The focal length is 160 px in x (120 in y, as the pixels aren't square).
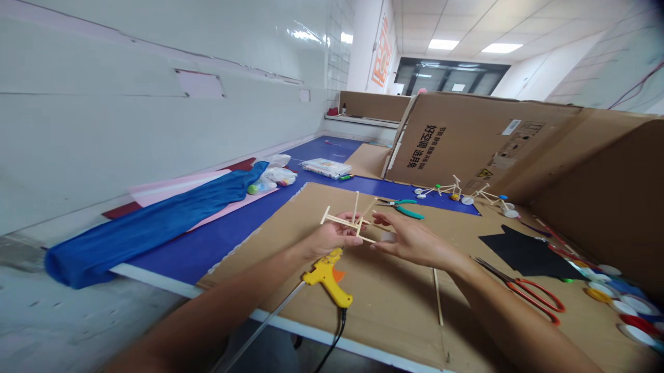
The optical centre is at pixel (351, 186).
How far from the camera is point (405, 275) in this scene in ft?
1.19

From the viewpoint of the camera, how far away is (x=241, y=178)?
0.65 meters

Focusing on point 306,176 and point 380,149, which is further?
point 380,149

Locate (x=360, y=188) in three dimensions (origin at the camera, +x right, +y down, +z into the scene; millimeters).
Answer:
(41, 10, 730)

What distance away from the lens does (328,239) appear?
293 millimetres

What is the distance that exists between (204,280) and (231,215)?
0.726 feet

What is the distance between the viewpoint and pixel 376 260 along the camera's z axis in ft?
1.26

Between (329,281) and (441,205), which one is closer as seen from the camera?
(329,281)

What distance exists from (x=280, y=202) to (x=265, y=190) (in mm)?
102

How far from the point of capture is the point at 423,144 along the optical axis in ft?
2.08

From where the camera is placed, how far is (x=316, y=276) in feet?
1.06

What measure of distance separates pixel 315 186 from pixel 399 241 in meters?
0.43

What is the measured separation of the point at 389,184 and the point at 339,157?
0.39m

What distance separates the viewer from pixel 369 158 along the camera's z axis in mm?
1009

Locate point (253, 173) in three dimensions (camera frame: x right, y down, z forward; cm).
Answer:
(-35.6, -6.6, 59.5)

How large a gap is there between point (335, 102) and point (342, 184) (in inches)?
48.58

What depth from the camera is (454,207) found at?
24.92 inches

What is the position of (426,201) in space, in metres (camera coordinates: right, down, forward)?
(0.303, 0.077, 0.646)

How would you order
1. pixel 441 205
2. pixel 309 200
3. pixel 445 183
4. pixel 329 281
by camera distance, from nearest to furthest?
pixel 329 281 < pixel 309 200 < pixel 441 205 < pixel 445 183

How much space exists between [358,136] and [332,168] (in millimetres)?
790

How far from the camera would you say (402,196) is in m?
0.69

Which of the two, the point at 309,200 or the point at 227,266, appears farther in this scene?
the point at 309,200

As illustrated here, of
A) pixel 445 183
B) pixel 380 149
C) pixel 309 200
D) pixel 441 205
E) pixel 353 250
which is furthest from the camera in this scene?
pixel 380 149
